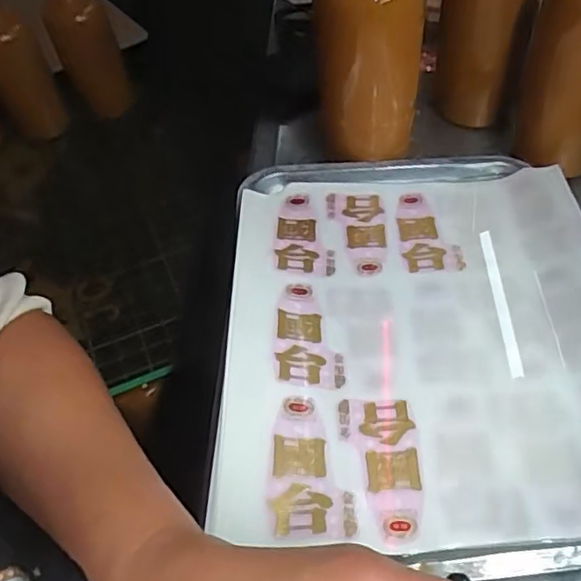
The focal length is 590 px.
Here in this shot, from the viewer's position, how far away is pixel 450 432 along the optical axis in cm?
35.3

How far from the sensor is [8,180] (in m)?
0.974

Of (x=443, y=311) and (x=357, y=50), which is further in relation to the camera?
(x=357, y=50)

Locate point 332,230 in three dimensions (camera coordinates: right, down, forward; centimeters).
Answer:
(3.6, -4.7, 48.2)

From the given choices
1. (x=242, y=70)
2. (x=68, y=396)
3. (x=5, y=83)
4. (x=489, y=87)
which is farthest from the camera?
(x=5, y=83)

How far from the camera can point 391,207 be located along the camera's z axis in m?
0.493

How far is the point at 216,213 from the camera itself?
0.839m

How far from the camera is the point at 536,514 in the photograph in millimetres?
310

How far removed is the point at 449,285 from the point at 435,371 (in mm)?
80

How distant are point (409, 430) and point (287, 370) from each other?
0.087 metres

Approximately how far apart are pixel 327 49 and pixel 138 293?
368 mm

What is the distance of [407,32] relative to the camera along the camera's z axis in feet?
1.500

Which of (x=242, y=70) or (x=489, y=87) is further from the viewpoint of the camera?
(x=242, y=70)

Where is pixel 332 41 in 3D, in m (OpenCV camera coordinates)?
(0.037, -0.203, 0.496)

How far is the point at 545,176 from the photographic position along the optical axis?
1.553 ft

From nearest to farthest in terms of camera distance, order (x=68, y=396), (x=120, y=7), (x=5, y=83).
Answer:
(x=68, y=396) → (x=5, y=83) → (x=120, y=7)

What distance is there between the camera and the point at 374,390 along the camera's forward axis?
0.376 meters

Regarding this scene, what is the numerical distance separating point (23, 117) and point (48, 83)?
68 millimetres

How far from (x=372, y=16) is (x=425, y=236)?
16.8 cm

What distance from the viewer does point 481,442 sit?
347mm

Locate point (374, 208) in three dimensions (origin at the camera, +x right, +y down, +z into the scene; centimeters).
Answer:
(7.3, -6.7, 49.5)

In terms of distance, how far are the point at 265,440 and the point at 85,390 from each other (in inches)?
4.01
